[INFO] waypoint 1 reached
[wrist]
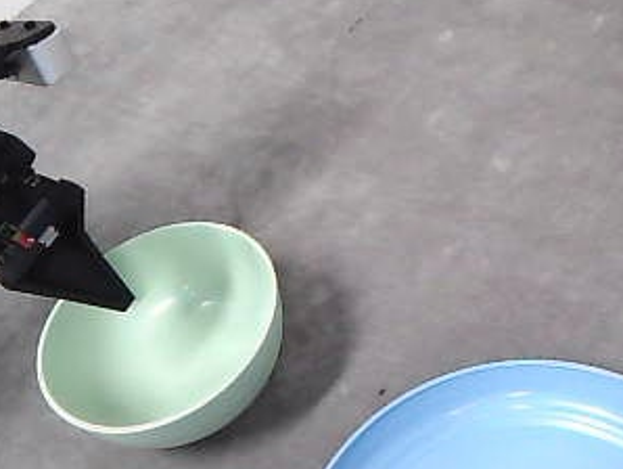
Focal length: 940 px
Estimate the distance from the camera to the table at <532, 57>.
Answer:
62.1 centimeters
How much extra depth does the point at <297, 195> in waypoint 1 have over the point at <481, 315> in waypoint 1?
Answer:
10.7 centimeters
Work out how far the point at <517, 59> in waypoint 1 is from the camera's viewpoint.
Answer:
62.4 centimeters
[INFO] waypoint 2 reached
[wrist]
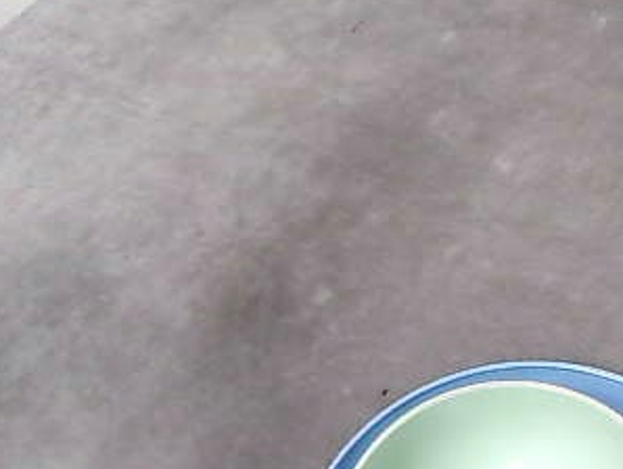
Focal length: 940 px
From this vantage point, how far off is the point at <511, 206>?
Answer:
54.2 centimeters
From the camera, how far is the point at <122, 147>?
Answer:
69.8 centimeters
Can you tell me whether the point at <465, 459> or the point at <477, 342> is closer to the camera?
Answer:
the point at <465, 459>
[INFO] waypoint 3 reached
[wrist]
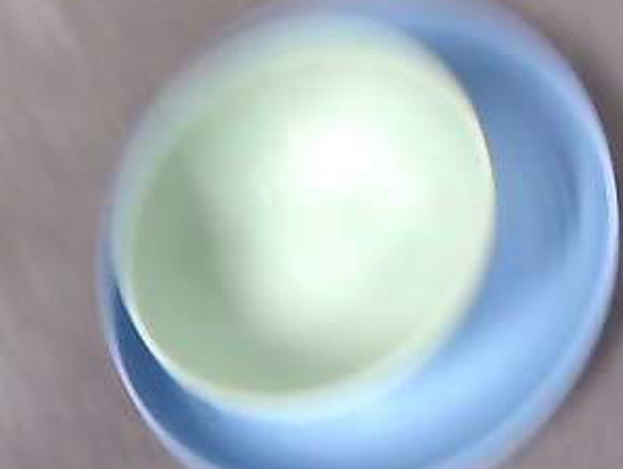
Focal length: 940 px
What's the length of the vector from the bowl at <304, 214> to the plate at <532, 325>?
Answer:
10.0 centimeters
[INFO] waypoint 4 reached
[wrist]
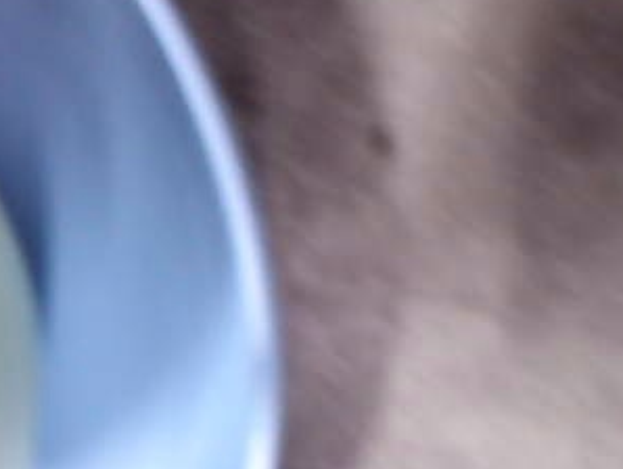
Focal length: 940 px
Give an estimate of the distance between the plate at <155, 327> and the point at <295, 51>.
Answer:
5.7 centimeters
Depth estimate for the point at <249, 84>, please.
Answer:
16.3 centimeters
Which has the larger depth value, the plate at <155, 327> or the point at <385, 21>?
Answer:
the plate at <155, 327>
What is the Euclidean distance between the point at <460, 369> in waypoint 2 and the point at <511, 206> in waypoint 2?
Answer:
11.4 centimeters
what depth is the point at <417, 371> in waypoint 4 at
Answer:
15.9 centimeters
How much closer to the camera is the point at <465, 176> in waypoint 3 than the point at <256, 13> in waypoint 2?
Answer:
44.8 centimeters
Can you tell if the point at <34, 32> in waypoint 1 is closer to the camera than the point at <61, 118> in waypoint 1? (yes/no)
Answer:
yes
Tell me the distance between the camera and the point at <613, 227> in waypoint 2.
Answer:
50.9 centimeters
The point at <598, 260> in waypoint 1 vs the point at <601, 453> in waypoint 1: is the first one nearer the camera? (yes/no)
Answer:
no
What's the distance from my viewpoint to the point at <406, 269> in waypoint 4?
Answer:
15.7 centimeters
